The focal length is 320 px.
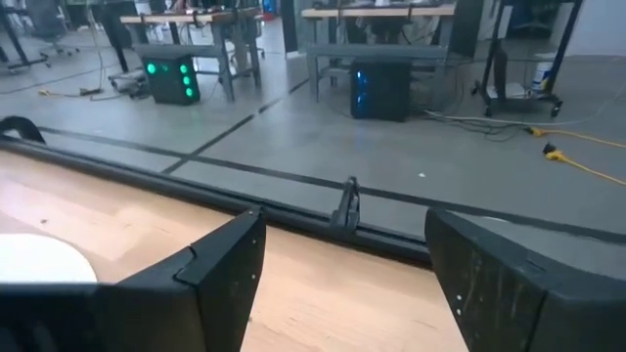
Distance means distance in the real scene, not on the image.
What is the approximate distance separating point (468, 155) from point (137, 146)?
2306mm

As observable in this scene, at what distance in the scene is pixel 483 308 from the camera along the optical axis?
0.238ft

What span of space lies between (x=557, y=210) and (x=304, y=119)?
179.1 cm

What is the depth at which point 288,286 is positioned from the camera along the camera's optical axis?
10.69 inches

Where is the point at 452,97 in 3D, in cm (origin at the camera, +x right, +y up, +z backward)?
(125.7, 69.1, -282.3)

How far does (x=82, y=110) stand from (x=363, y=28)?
2730 millimetres

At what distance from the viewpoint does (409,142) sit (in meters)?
2.223

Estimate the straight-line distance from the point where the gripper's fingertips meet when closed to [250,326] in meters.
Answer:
0.173

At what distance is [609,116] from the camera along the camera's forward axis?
2410 mm

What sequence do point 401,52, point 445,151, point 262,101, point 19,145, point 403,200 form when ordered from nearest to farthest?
point 19,145
point 403,200
point 445,151
point 401,52
point 262,101

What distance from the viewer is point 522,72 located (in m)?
2.982

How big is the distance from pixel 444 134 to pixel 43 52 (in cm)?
470.9

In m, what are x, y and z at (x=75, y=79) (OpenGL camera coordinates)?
(-2.839, 1.141, -3.774)

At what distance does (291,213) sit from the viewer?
13.10 inches

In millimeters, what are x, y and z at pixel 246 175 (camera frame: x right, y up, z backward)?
(-393, -6, -1922)

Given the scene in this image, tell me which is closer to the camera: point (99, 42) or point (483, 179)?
point (483, 179)

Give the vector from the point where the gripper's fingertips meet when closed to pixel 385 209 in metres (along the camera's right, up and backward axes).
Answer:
(0.362, -0.158, -1.486)

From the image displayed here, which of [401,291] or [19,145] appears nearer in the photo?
[401,291]

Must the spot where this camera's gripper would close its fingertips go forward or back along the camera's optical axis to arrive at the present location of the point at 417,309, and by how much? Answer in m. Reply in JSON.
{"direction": "forward", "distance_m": 0.138}

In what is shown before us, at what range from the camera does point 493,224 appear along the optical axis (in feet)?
4.795

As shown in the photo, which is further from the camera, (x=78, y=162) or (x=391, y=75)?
(x=391, y=75)

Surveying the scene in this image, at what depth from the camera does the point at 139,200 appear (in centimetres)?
38.5

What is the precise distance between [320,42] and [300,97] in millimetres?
538

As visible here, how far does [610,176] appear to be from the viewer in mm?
1750

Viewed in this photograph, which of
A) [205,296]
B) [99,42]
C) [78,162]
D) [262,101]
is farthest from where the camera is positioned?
[99,42]

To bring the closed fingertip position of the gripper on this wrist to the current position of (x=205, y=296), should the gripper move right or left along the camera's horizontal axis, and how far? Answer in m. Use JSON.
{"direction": "left", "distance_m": 0.034}

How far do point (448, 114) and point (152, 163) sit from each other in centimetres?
222.6
